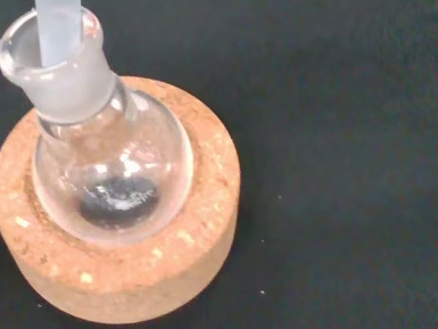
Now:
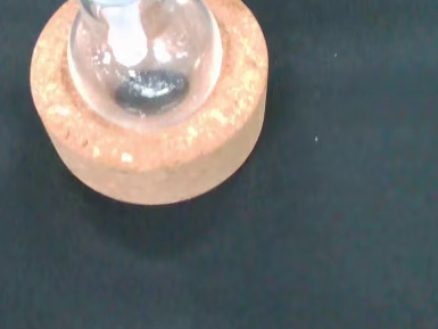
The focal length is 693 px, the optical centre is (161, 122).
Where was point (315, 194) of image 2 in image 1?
[284, 320]
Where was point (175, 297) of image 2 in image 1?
out of view
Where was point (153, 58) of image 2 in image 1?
[120, 168]
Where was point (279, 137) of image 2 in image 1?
[248, 255]
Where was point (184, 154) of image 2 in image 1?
[148, 277]
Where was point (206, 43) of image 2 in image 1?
[177, 154]
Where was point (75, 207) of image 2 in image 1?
[30, 323]
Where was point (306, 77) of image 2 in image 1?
[278, 192]
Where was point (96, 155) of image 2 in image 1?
[54, 273]
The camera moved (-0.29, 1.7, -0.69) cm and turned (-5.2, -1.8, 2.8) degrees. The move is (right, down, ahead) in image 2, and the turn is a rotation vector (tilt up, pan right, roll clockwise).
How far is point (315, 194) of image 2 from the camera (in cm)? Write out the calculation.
In image 1: (284, 320)
Lens distortion: small
Without the rotation = (284, 320) rotated by (5.2, 1.8, -2.8) degrees = (312, 248)
Parallax in y = 248 - 194 = 54 px
Pixels from centre = 248 - 122 = 126 px
Depth = (focal length × move down - pixels from centre × move ahead) / parallax = (693 × 1.7 - 126 × (-0.69)) / 54 = (1178.1 - (-86.94)) / 54 = 1265.04 / 54 = 23.4 cm
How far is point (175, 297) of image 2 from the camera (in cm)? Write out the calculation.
In image 1: out of view, so can't triangulate
Estimated depth ≈ 22.4 cm
